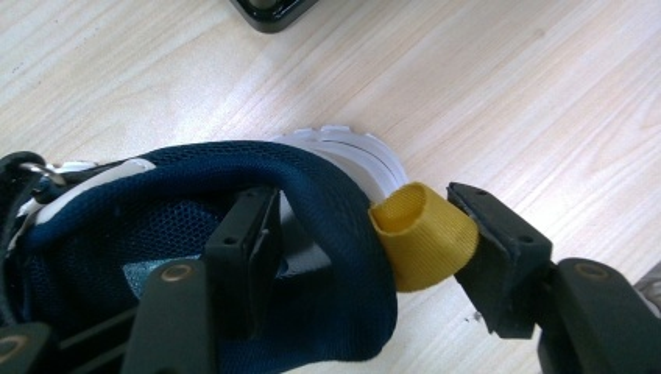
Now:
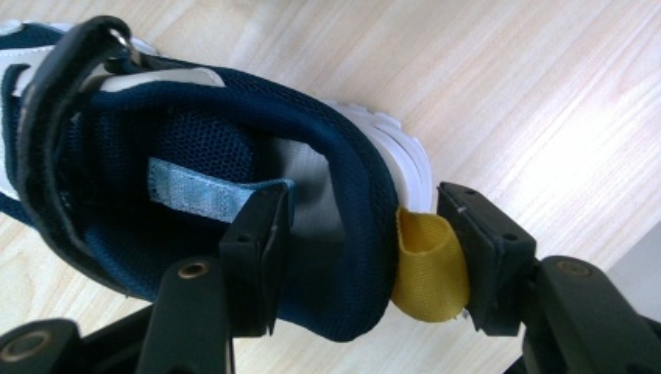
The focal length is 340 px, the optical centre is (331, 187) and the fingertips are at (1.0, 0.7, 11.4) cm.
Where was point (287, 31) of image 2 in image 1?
[296, 69]
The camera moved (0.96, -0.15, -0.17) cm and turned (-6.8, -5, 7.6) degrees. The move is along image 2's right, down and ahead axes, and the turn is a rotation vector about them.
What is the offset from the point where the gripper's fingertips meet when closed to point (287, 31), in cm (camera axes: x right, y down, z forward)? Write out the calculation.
In image 1: (296, 69)
Lens distortion: small
With the camera's turn undone = (296, 69) rotated by (6.8, 5, -7.6) degrees = (306, 27)
Shift in x = 306 - 287 = 19 px
Pixels from centre = 306 - 331 = -25 px
Depth = (focal length * move right - pixels from centre * move ahead) / shift = (340 * 0.96 - (-25) * (-0.17)) / 19 = (326.4 - 4.25) / 19 = 322.15 / 19 = 17.0 cm
Right of the camera = (x - centre x) * depth / focal length = (287 - 331) * 17.0 / 340 = -2.2 cm
Down from the camera = (y - centre y) * depth / focal length = (31 - 187) * 17.0 / 340 = -7.8 cm
Offset = (right, down, depth) - fingertips = (-2.2, -7.8, 17.0) - (1.0, 0.7, 11.4) = (-3.2, -8.5, 5.6) cm
Would the fingertips close on that exact spot? no
